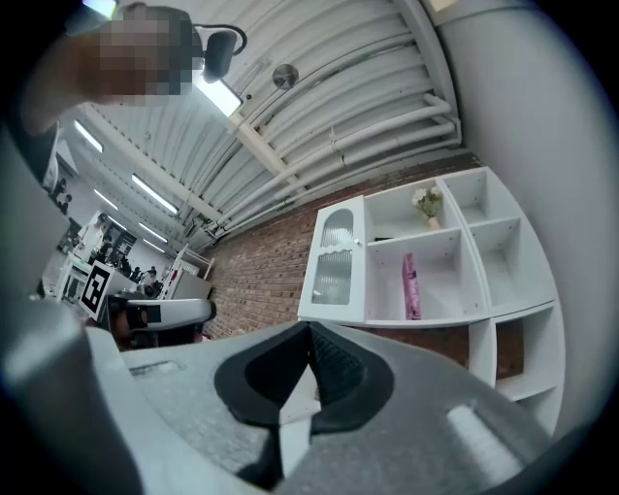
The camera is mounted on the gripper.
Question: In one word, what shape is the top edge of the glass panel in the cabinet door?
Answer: Arched

Question: From where this photo was taken, how far away is the surface at (395, 172)? No need to be exact.
Answer: 122 centimetres.

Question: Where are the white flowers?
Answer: on a shelf of the white cabinet

Question: how far away is the pink book @ (409, 286) from the camera in this shot
No need to be exact.
Answer: I'd estimate 45 centimetres.

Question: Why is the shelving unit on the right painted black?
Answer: The shelving unit isn't black; it is white.

